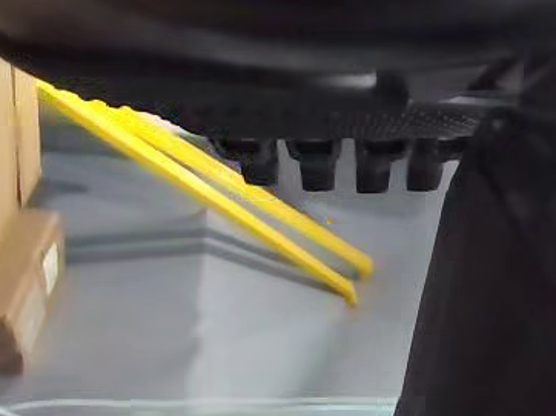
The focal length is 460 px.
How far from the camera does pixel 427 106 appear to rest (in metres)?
0.059

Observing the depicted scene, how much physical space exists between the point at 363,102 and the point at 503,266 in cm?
2.7

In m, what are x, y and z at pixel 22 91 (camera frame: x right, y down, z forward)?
(-0.466, -0.214, 0.943)

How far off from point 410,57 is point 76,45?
0.036m

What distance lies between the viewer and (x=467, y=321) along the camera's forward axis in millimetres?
58

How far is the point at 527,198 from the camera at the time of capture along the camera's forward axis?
0.049 m

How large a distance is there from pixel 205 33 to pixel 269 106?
0.055ft

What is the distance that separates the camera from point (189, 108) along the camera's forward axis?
0.221 ft

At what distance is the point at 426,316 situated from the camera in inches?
2.67

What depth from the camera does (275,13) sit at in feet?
0.157

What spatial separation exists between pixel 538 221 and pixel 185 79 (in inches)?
1.75

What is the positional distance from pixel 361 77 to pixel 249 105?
0.058ft

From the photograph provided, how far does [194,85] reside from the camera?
5.9 cm

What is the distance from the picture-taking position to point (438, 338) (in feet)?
0.208

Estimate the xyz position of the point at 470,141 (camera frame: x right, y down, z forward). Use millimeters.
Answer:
(26, -9, 60)

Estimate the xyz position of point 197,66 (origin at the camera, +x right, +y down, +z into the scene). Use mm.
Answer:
(-9, -16, 55)

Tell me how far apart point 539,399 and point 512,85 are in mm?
38

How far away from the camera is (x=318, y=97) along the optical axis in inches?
2.35
